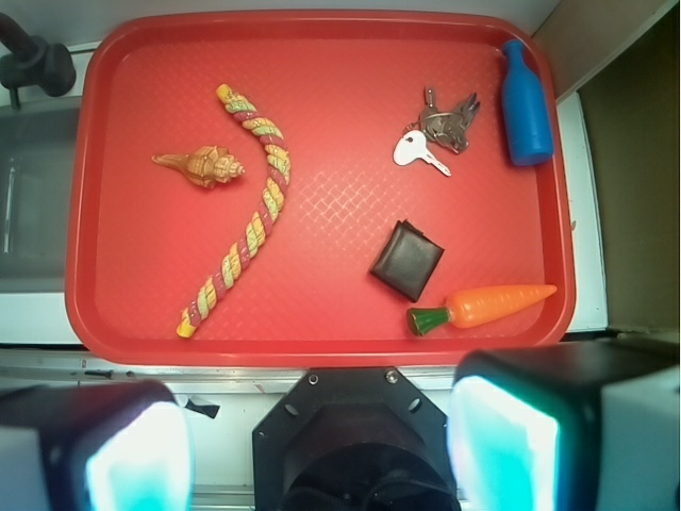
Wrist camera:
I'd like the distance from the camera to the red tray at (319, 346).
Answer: 27.4 centimeters
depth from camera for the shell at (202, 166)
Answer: 26.5 centimeters
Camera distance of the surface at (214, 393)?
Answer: 27.5 centimeters
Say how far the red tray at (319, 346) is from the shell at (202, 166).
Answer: 16.5 centimeters
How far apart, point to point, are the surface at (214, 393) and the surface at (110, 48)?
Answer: 31.0 centimeters
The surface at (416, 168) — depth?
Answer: 29.0 centimeters
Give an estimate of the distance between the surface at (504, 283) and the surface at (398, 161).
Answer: 13.4 centimeters
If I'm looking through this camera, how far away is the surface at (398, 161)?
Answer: 28.9 centimeters
